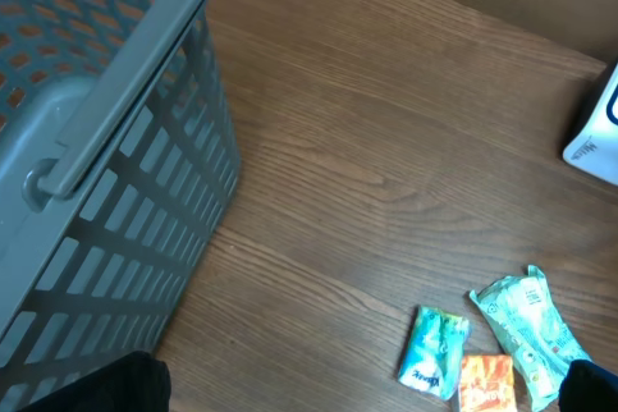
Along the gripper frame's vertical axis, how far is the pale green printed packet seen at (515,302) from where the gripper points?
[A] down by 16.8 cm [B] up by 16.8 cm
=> [A] down by 16.8 cm
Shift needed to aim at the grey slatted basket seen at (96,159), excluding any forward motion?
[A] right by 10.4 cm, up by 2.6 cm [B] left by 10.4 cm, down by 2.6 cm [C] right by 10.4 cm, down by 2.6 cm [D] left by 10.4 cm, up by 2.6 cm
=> [D] left by 10.4 cm, up by 2.6 cm
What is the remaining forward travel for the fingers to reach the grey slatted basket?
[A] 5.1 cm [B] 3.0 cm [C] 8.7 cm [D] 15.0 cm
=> [C] 8.7 cm
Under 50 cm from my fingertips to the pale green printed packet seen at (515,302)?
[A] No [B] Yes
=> [B] Yes
